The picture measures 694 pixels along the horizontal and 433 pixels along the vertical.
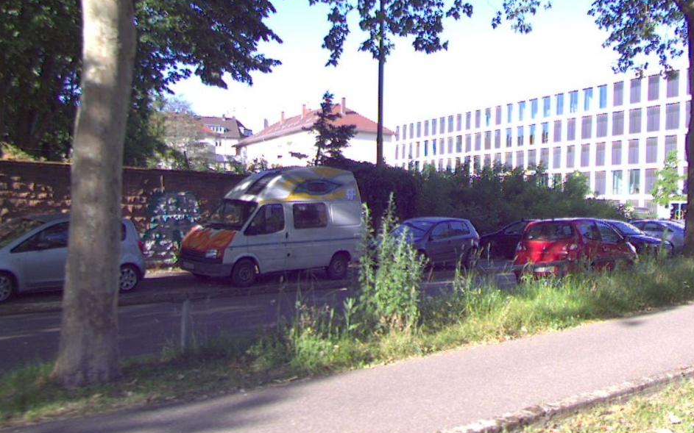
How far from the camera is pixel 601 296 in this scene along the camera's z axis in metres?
9.74

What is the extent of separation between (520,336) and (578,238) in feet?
25.4

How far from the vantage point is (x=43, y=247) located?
1347cm

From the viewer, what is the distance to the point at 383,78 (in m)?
24.8

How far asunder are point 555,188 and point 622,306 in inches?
1410

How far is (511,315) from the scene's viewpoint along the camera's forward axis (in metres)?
8.33

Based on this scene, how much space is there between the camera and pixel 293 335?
6.47 m

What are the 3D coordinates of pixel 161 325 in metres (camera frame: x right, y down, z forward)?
(-2.53, 1.44, 10.09)

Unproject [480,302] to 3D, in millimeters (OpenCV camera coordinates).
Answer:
(1605, 996, 8729)

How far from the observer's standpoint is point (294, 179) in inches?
677

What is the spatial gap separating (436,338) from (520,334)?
1.12 meters

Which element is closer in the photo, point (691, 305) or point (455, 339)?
point (455, 339)

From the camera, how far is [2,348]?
8326 mm

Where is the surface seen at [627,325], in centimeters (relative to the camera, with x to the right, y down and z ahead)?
(329, 123, 846)

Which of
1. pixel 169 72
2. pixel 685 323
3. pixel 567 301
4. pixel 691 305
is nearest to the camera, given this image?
pixel 685 323

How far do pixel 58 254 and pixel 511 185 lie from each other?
2783 cm

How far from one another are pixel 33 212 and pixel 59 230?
0.59 m

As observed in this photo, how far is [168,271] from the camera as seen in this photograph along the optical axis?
1781 centimetres

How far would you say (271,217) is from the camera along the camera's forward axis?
17.3 m

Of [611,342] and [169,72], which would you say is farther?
[169,72]

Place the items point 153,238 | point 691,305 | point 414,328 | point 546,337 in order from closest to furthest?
point 414,328 < point 546,337 < point 691,305 < point 153,238

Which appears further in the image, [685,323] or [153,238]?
[153,238]

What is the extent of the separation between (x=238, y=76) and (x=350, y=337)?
11160mm
